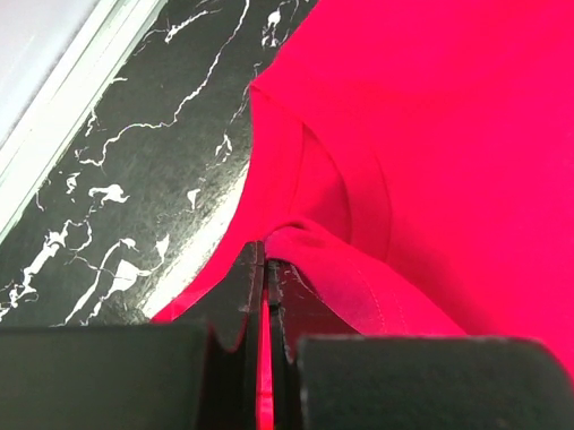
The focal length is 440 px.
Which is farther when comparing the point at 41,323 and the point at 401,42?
the point at 41,323

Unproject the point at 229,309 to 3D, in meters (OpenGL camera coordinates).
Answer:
(-0.012, -0.020, -0.092)

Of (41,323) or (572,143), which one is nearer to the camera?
(572,143)

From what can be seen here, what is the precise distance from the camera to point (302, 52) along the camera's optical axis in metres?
0.217

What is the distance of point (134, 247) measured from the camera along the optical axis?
250mm

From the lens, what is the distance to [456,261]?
22.9 cm

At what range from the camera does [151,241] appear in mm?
249

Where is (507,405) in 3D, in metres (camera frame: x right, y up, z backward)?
(0.016, -0.014, -0.032)

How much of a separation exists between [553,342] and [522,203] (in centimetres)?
7.8

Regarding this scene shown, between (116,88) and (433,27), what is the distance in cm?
16.9

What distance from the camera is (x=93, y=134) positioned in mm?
246

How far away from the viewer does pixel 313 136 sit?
0.754 ft

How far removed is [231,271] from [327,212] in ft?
0.397

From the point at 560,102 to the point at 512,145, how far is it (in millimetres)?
29

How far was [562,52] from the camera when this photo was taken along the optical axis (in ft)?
0.677

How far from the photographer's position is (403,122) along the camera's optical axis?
219 millimetres

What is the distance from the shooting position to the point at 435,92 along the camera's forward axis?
0.688 ft

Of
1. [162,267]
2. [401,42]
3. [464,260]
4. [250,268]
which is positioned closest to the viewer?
[250,268]

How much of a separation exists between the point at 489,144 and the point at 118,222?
203 millimetres

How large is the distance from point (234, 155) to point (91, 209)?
0.091m

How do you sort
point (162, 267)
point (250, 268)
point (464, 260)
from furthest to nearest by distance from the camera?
1. point (162, 267)
2. point (464, 260)
3. point (250, 268)

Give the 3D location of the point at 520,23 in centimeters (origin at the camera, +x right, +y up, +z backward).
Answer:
(10.7, 8.8, -20.1)

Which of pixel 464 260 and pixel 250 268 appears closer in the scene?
pixel 250 268
